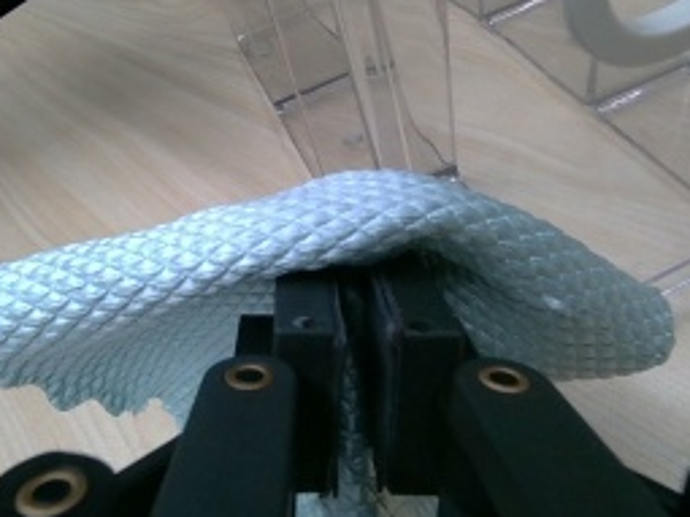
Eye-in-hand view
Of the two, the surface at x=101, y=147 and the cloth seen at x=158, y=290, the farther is the surface at x=101, y=147.
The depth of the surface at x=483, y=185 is 22cm.
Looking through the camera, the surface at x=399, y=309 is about 8cm away.
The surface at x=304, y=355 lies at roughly 7cm from the camera.
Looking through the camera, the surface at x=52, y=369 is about 9cm away.
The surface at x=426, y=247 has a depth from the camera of 9cm.
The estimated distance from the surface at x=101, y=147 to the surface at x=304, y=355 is 26cm.
